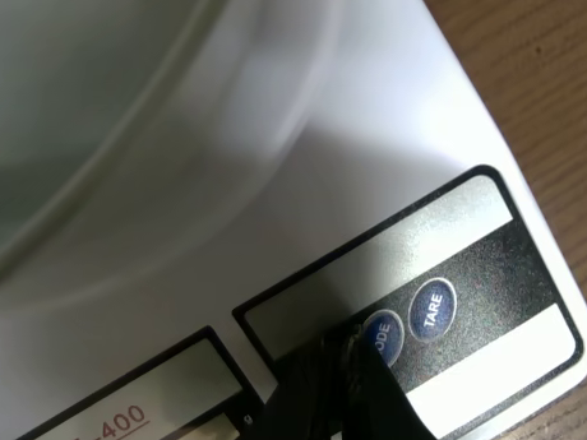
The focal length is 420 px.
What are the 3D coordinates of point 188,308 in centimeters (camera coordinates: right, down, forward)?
(-2.3, 2.0, 9.5)

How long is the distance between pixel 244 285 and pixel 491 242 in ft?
0.189

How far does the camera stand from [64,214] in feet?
0.315

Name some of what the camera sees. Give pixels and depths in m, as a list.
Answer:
- scale (426,153): 0.091 m
- blue MODE button (379,334): 0.095 m

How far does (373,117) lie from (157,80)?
4.8 cm

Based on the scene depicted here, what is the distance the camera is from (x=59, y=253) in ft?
0.314

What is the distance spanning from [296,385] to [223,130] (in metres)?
0.055

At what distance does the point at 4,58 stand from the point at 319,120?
71 millimetres

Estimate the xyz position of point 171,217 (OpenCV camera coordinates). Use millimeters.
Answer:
(-26, -1, 94)

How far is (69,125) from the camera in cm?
9.7

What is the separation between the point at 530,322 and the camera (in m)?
0.094

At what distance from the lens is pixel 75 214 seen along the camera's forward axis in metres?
0.096

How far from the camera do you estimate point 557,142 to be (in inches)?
4.31

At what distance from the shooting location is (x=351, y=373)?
0.088 m

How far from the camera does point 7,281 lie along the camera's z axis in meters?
0.096
